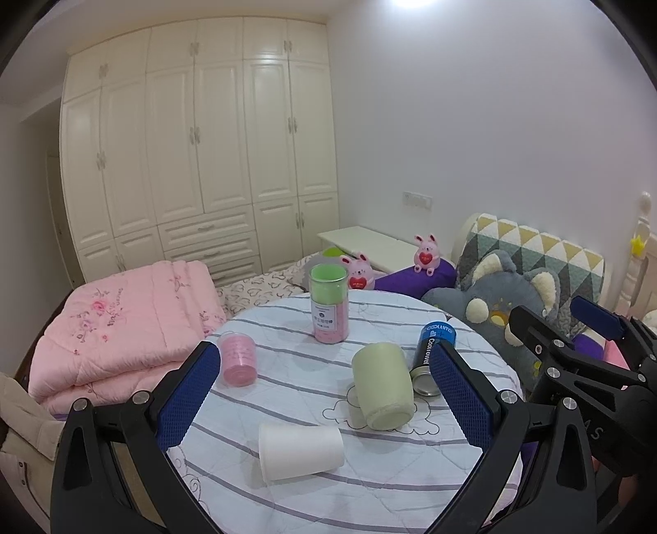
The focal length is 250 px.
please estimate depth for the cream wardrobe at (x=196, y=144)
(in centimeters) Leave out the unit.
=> 154.7
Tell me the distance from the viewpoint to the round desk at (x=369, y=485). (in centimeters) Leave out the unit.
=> 19.9
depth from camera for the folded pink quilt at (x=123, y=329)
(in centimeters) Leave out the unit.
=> 71.2
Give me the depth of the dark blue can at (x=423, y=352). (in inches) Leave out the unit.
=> 12.8
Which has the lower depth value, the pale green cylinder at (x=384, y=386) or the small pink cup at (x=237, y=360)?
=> pale green cylinder
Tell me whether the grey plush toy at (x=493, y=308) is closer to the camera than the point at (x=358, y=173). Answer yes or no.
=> Yes.
